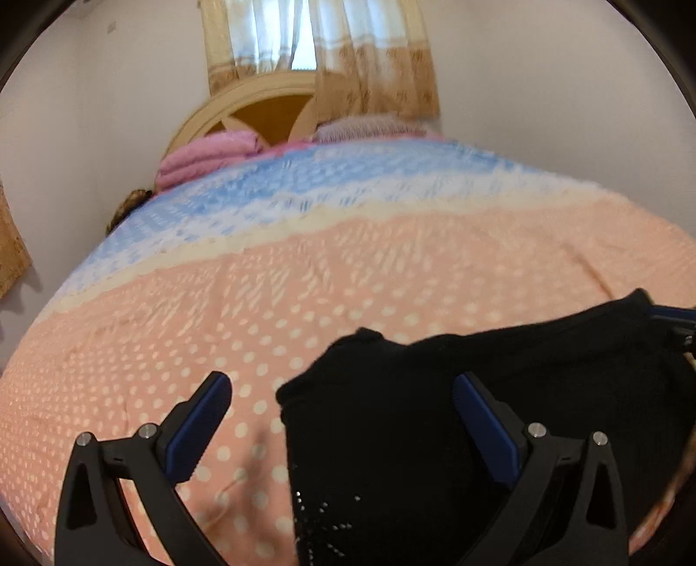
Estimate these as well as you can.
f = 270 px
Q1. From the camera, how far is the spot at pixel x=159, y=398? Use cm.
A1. approx. 17.2 cm

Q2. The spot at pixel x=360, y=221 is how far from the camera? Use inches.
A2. approx. 13.8 in

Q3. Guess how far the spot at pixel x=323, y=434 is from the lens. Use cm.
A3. approx. 9.5 cm

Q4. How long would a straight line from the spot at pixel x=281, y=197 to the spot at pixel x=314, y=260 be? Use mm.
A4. approx. 297 mm

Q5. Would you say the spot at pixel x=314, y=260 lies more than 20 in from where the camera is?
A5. no

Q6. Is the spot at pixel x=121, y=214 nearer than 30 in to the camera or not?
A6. no

